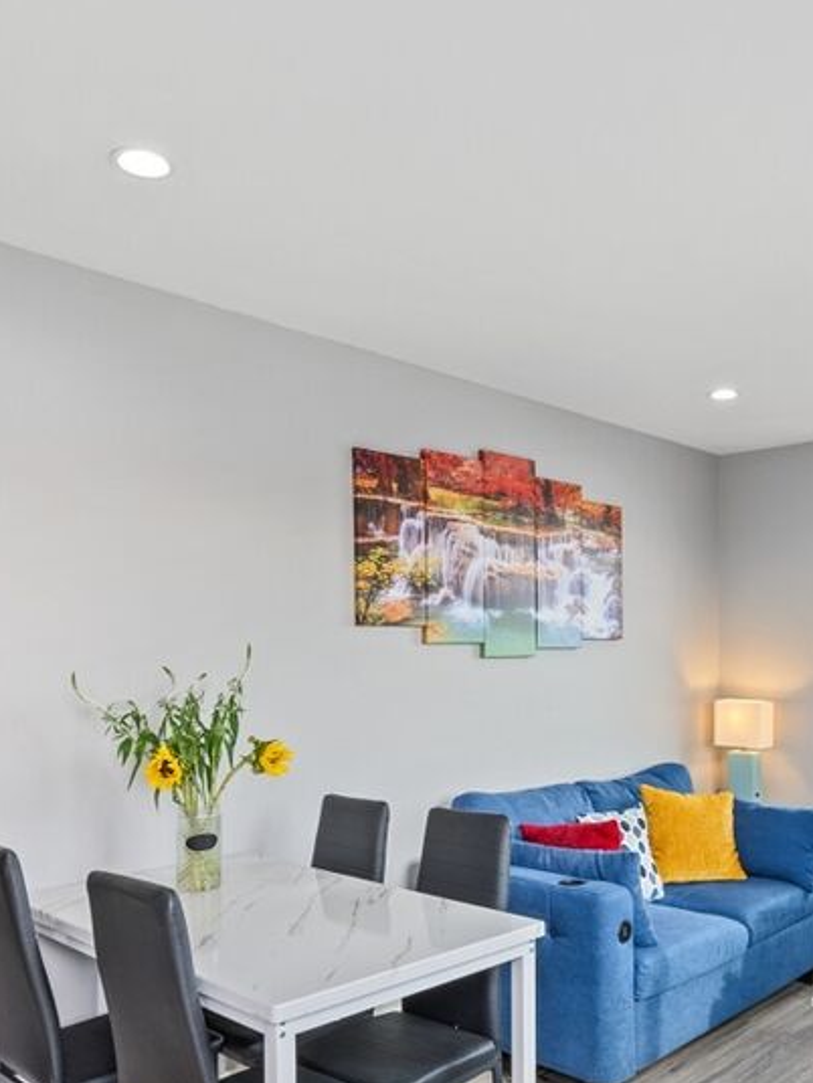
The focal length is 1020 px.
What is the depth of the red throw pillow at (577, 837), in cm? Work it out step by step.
Edge pixels: (518, 835), (622, 835)
Physical span ≈ 38.4 cm
Span in the image = 622 − 518 = 104 px
Distance = focal length × physical span ÷ span in the image = 1020 × 38.4 ÷ 104 = 376.6 cm
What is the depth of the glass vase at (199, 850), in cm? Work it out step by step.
Edge pixels: (199, 809), (199, 893)
Physical span ≈ 22.6 cm
Span in the image = 893 − 809 = 84 px
Distance = focal length × physical span ÷ span in the image = 1020 × 22.6 ÷ 84 = 274.4 cm
